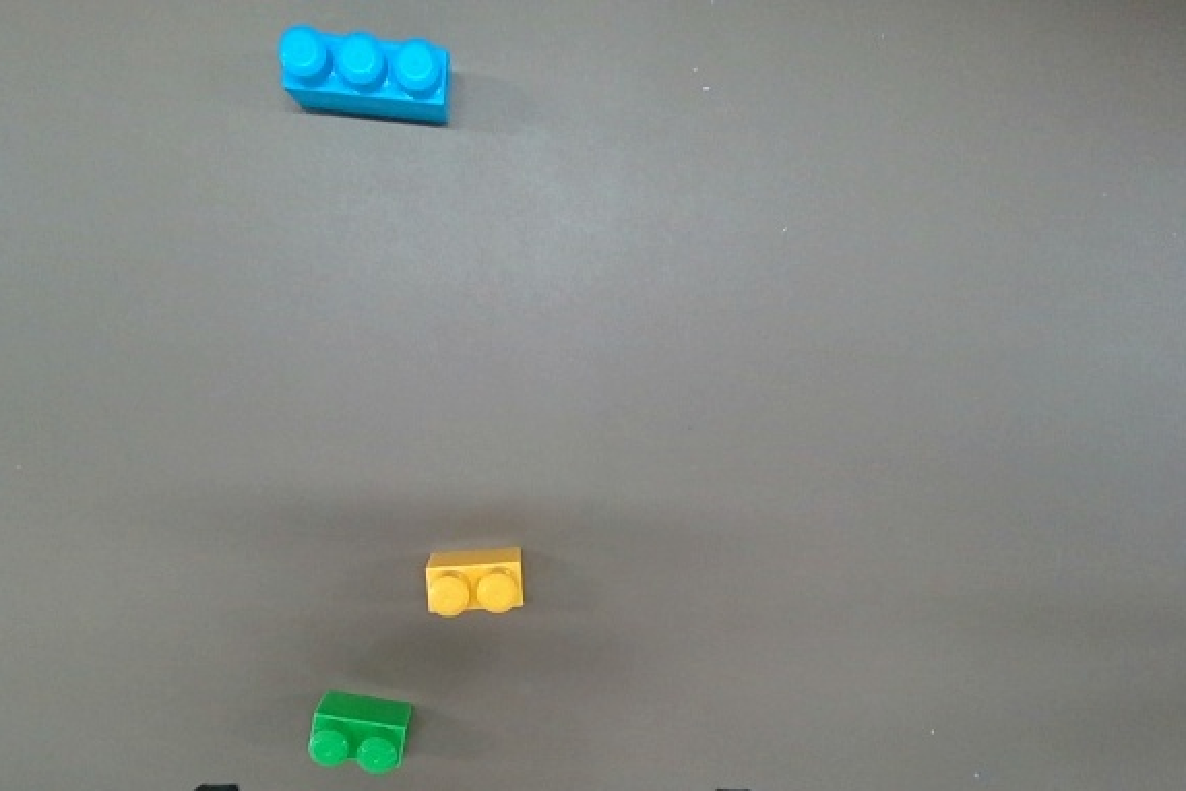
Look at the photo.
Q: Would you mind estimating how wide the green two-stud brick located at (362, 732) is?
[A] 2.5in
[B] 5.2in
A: A
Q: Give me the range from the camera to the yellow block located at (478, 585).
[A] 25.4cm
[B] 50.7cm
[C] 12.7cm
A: B
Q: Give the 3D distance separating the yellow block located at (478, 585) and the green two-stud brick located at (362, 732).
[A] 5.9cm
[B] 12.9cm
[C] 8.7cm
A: B
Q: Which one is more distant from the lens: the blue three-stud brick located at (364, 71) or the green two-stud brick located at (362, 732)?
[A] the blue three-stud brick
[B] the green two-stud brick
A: B
